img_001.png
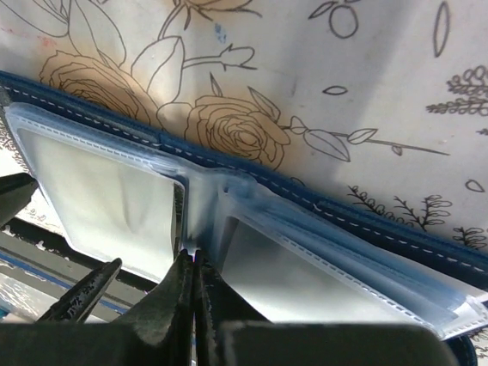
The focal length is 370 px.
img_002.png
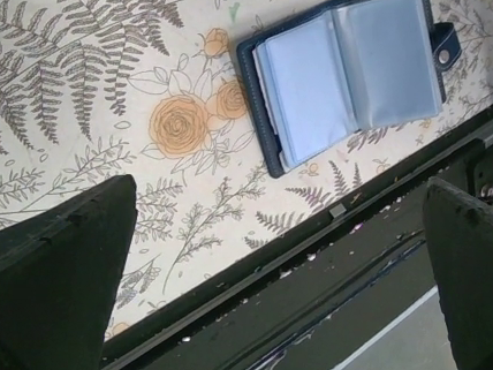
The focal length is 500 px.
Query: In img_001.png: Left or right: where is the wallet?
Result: left
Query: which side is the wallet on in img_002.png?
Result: right
